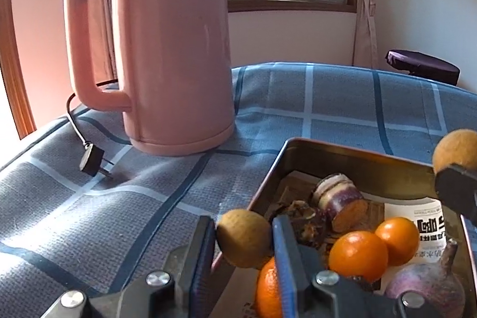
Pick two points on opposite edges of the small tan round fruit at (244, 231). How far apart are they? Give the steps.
True size ≈ 2.5 cm
Opposite edges: (242, 268), (246, 209)
Size in the image = √((246 − 242)² + (268 − 209)²) = 59 px
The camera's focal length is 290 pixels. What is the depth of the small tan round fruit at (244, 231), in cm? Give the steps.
Distance from the camera = focal length × true size ÷ size in the image = 290 × 2.5 ÷ 59 = 12.3 cm
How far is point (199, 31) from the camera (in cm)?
27.0
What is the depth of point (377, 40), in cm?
227.9
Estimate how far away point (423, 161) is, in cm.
29.8
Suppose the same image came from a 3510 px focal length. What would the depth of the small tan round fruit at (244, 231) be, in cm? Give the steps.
Distance from the camera = focal length × true size ÷ size in the image = 3510 × 2.5 ÷ 59 = 148.7 cm
